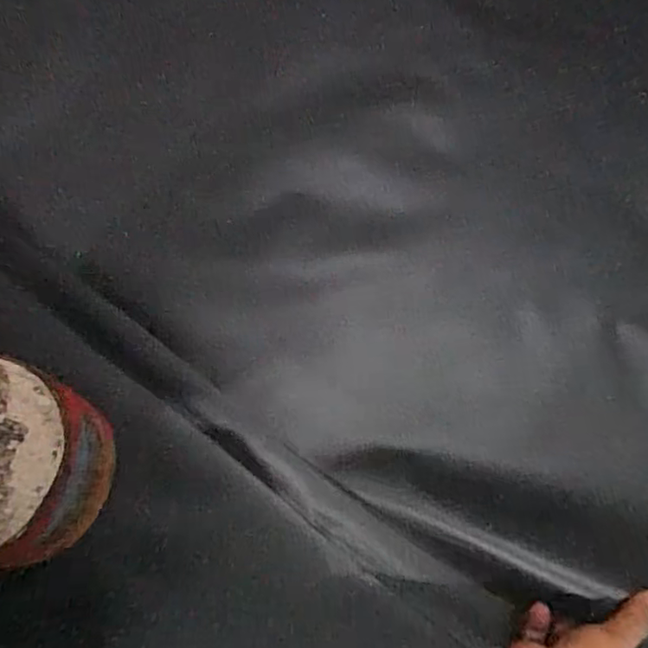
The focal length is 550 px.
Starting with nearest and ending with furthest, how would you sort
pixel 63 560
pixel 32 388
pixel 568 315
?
pixel 32 388 → pixel 63 560 → pixel 568 315

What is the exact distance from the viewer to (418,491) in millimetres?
543

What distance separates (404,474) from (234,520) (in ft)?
0.531

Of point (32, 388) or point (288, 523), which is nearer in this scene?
point (32, 388)

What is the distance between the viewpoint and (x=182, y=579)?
525mm

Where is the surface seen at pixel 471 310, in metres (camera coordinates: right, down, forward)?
(0.167, -0.020, 0.623)

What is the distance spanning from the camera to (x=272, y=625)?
0.527 m

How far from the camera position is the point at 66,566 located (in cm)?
50.4

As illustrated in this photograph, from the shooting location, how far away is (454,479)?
0.542 meters

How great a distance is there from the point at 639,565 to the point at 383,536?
0.690 ft

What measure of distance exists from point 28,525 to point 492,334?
458mm

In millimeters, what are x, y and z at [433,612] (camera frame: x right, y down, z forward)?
(95, 242, 522)

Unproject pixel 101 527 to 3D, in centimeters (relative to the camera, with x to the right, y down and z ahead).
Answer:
(-19.3, 17.1, 52.0)

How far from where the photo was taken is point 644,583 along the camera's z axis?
478mm

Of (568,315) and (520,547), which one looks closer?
(520,547)

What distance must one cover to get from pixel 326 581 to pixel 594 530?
0.236 m

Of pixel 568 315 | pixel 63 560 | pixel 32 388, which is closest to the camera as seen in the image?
pixel 32 388

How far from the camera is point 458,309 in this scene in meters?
0.625

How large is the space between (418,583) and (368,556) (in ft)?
0.156

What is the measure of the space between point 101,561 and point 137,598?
4.3 centimetres

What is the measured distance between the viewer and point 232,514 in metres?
0.543

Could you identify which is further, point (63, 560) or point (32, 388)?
point (63, 560)

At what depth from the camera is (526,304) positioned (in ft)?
2.013
